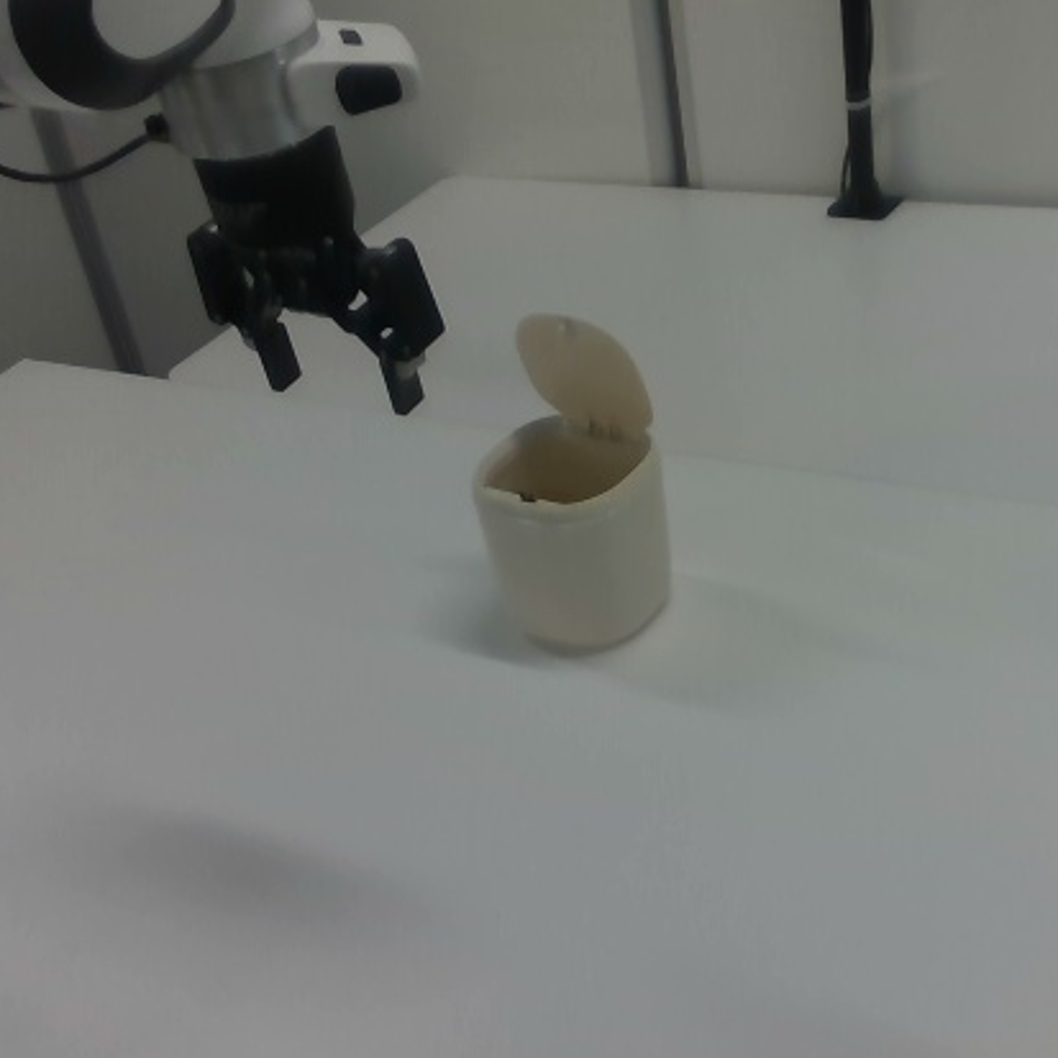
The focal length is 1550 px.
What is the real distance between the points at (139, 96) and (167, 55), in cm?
2.6
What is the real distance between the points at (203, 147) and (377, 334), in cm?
13.5
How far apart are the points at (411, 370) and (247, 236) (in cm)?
11.6
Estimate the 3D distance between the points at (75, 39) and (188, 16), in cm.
5.5
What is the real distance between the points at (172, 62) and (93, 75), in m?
0.040
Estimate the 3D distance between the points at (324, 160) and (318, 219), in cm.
3.0
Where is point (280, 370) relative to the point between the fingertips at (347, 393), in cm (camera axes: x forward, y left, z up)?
1.0, 4.1, 1.5
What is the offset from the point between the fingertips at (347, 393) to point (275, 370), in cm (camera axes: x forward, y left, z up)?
0.6, 4.4, 1.4
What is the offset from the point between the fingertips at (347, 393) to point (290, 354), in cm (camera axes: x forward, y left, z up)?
1.5, 3.7, 2.4
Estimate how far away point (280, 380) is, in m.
0.926
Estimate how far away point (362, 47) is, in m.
0.786
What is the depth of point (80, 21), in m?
0.652
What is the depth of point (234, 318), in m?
0.910
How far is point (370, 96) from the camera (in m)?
0.787
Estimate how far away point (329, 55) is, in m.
0.772
